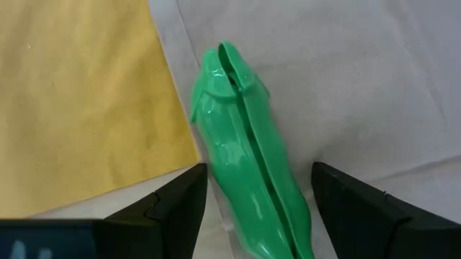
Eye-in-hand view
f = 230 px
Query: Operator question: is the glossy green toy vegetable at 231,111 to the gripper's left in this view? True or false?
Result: True
